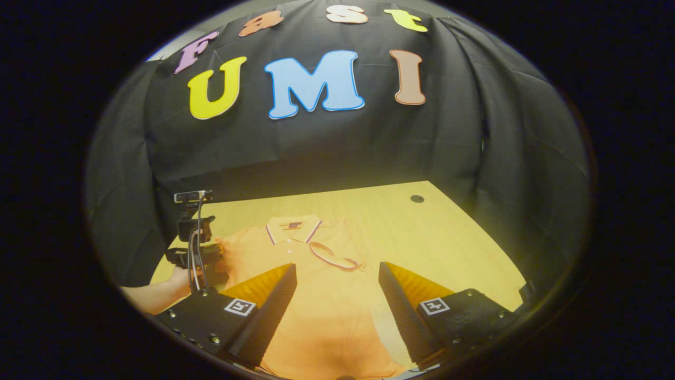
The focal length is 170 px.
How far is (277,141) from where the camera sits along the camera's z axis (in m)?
0.580

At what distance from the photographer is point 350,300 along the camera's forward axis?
0.283m

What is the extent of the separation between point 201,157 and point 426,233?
3.079 feet

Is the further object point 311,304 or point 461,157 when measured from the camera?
point 461,157

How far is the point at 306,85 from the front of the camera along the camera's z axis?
487 mm

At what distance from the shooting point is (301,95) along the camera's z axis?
0.505m

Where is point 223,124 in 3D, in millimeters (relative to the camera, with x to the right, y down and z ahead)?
(-469, -324, 514)

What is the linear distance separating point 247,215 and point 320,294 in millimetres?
441

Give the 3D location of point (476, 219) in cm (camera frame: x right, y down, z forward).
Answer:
(68.8, 14.0, 62.0)

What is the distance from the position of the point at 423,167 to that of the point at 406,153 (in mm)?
116

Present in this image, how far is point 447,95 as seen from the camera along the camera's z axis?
48.6 centimetres

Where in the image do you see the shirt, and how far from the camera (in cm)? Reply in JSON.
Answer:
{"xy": [326, 312], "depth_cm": 25.7}

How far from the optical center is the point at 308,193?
695 millimetres

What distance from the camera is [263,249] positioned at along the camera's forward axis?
0.415 metres

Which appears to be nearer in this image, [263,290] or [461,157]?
[263,290]

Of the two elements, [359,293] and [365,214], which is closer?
[359,293]

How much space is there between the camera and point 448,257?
34.4 centimetres

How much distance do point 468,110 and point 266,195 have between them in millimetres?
1013
